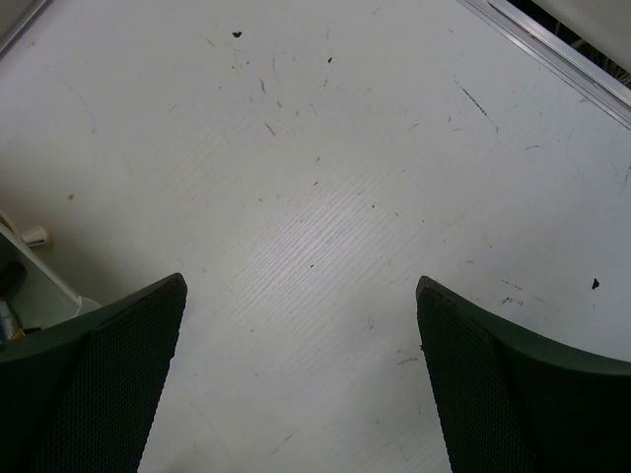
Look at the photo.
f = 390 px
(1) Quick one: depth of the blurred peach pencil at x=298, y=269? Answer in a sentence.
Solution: This image doesn't seem to have a blurred peach pencil in it.
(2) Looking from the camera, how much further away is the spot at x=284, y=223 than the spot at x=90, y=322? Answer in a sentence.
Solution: That's about 23.8 cm.
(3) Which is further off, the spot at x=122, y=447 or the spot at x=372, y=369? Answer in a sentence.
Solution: It would be the spot at x=372, y=369.
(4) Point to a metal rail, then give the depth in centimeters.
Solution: x=552, y=54, 30.3 cm
